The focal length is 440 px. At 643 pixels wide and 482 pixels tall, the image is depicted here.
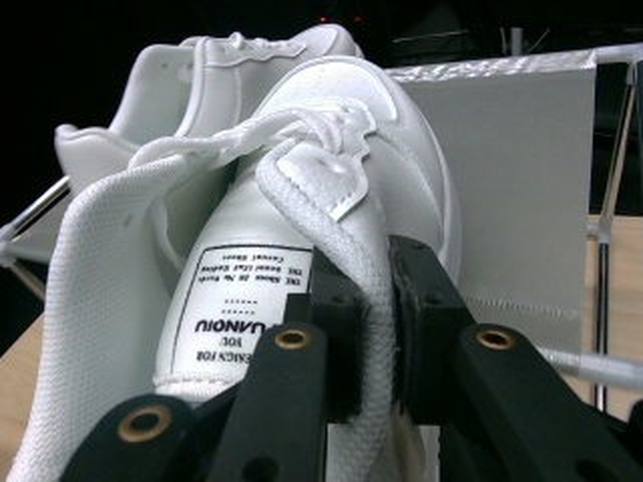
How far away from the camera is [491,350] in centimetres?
6.6

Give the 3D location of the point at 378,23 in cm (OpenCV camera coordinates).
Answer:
(24.0, -91.2, 181.4)

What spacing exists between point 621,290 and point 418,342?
1.302 ft

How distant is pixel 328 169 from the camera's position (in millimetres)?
111

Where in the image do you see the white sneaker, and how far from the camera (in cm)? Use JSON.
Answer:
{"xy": [306, 231], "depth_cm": 9.4}

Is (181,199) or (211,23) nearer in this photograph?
(181,199)

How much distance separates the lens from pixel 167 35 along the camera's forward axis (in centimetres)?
157.7

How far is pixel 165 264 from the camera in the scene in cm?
11.7

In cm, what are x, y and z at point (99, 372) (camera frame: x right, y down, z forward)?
(-4.7, 2.8, 9.2)

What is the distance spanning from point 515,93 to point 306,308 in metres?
0.289

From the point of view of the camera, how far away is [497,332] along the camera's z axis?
2.78 inches

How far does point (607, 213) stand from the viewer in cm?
41.5

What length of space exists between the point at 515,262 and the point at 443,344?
154 mm

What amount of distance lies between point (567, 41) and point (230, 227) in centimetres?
127.7

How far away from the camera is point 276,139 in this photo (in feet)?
0.457

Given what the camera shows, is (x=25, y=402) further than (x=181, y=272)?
Yes

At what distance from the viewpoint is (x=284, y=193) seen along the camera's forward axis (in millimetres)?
98

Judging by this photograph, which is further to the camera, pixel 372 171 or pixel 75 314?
pixel 372 171
